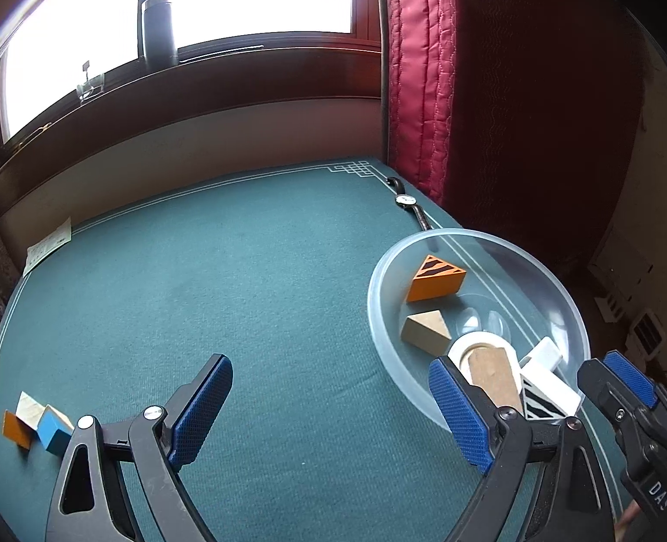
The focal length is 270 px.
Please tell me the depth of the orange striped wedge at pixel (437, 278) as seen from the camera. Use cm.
22.4
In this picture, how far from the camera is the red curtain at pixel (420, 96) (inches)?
13.0
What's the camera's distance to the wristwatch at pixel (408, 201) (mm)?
368
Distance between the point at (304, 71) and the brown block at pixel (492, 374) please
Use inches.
21.2
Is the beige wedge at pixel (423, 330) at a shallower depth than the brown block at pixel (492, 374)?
No
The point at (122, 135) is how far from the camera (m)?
0.338
